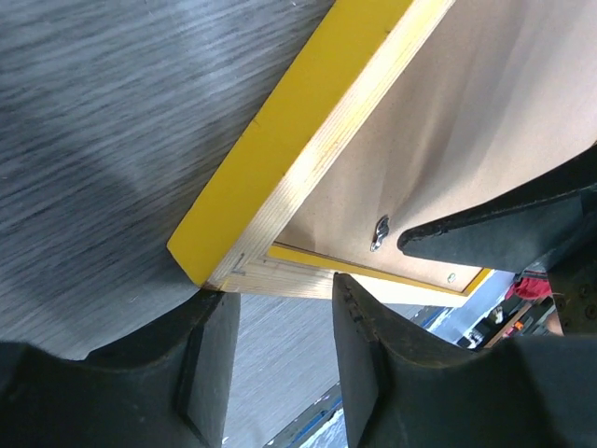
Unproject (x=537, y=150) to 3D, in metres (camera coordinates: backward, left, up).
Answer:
(-0.299, -0.176, 0.054)

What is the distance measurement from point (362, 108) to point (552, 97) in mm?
201

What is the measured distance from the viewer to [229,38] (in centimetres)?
8.9

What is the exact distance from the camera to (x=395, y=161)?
15.8cm

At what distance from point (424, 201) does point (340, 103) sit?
12.2 centimetres

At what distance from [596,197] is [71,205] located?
175 millimetres

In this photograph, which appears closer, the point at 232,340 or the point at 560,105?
the point at 232,340

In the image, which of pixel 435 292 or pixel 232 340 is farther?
pixel 435 292

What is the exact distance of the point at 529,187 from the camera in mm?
166

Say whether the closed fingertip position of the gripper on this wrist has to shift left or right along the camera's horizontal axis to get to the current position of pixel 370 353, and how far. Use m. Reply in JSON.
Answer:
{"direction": "right", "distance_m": 0.019}

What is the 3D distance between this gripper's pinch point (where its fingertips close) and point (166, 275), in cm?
4.3

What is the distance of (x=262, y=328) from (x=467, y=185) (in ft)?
0.468

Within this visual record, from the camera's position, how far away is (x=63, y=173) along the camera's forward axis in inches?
3.27

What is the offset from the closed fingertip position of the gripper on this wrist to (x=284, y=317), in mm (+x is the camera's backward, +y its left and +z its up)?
(-57, 2, -29)

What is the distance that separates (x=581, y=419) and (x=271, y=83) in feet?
0.311

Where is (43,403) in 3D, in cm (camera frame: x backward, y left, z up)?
(-3.6, 2.3, -1.7)

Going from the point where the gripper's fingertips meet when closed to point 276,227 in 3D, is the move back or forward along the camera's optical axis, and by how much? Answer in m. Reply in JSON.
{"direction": "back", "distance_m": 0.035}

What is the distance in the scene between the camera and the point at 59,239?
9.2cm

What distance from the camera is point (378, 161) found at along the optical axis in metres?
0.149

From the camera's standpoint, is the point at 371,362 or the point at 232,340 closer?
the point at 371,362

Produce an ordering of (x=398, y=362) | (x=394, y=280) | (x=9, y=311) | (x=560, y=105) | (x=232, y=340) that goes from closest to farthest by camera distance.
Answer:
1. (x=398, y=362)
2. (x=9, y=311)
3. (x=232, y=340)
4. (x=394, y=280)
5. (x=560, y=105)

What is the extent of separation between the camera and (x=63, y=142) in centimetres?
7.9

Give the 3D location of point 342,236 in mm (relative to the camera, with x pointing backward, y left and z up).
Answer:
(-163, -18, -5)

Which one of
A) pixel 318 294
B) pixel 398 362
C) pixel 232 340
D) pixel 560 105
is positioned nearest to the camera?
pixel 398 362

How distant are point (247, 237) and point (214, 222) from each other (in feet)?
0.034

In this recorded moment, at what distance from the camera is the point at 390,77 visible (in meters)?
0.104

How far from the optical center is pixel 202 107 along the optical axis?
9.6 cm
